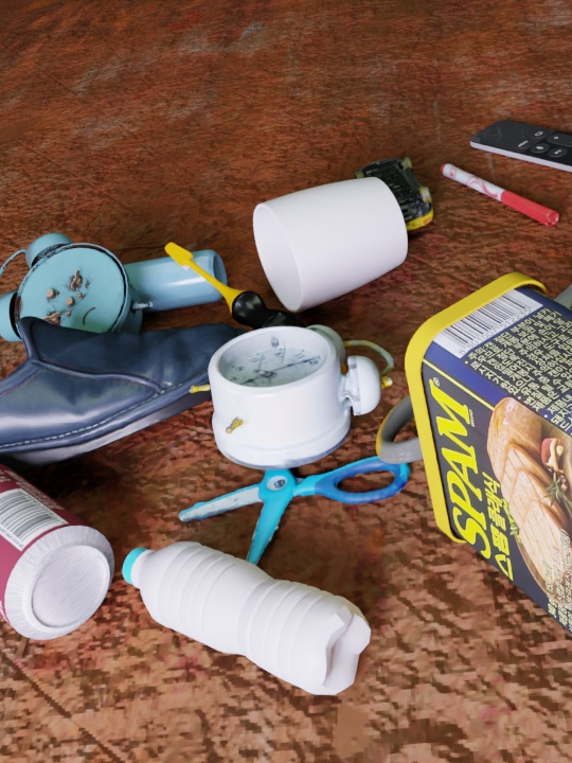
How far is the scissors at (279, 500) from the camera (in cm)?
55.7
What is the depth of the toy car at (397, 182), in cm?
78.6
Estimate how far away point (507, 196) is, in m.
0.76
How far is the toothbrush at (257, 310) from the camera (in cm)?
67.1
